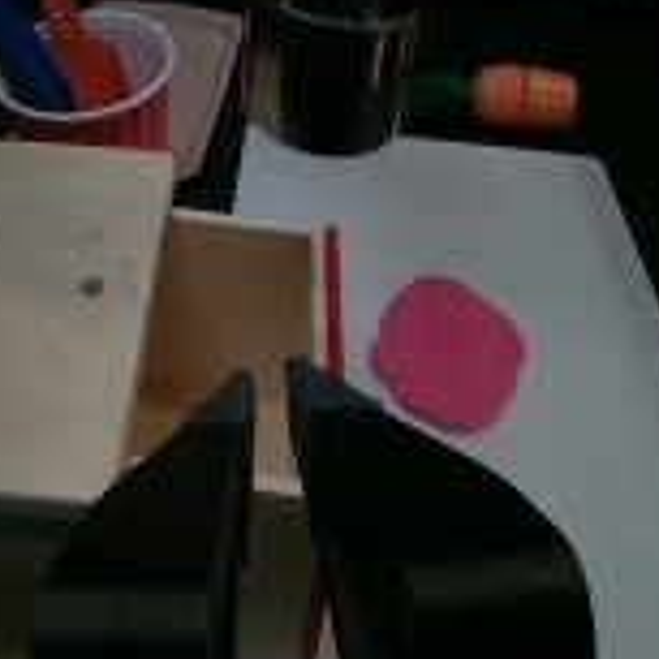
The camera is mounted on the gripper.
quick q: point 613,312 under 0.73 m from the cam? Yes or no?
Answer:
Yes
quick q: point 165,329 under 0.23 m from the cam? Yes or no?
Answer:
No
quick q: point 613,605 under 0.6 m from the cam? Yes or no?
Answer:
Yes
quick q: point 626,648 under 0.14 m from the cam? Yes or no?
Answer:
No
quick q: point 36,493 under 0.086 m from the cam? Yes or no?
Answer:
No
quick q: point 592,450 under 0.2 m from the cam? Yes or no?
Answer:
No
